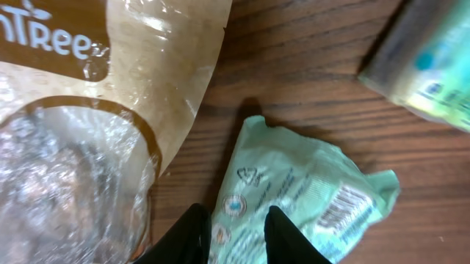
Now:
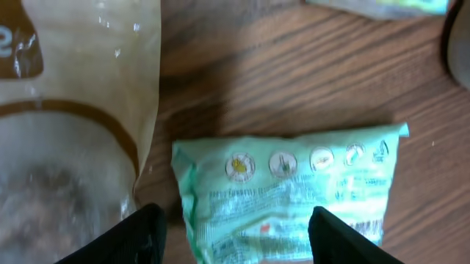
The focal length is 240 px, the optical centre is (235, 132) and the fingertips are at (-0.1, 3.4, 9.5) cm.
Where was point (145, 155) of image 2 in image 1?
[168, 163]
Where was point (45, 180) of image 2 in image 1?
[83, 162]
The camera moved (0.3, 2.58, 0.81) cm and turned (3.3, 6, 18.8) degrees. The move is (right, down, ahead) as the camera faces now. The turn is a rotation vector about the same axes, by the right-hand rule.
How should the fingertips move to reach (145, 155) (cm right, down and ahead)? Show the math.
In image 1: (168, 163)
Lens distortion: small
Corrected for the turn = (168, 163) rotated by (-3.3, -6, -18.8) degrees = (156, 203)
Shift in y = 203 − 155 = 48 px
Pixels from centre = 203 − 132 = 71 px
Depth = (focal length × move down − pixels from centre × move ahead) / shift = (240 × 2.58 − 71 × 0.81) / 48 = (619.2 − 57.51) / 48 = 561.69 / 48 = 11.7 cm
Right of the camera = (x − centre x) × depth / focal length = (145 − 235) × 11.7 / 240 = -4.4 cm
Down from the camera = (y − centre y) × depth / focal length = (155 − 132) × 11.7 / 240 = 1.1 cm
Offset = (right, down, depth) − fingertips = (-4.4, 1.1, 11.7) − (-0.1, 3.4, 9.5) = (-4.3, -2.3, 2.2) cm
If I closed now, would that point be between the fingertips? no
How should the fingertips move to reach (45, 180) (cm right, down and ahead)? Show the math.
In image 1: (83, 162)
Lens distortion: small
Corrected for the turn = (83, 162) rotated by (-3.3, -6, -18.8) degrees = (65, 235)
Shift in y = 235 − 180 = 55 px
Pixels from centre = 235 − 132 = 103 px
Depth = (focal length × move down − pixels from centre × move ahead) / shift = (240 × 2.58 − 103 × 0.81) / 55 = (619.2 − 83.43) / 55 = 535.77 / 55 = 9.7 cm
Right of the camera ≈ -7.9 cm
Down from the camera ≈ 2.0 cm
Offset = (right, down, depth) − fingertips = (-7.9, 2.0, 9.7) − (-0.1, 3.4, 9.5) = (-7.8, -1.4, 0.2) cm
If I closed now, would that point be between the fingertips? no
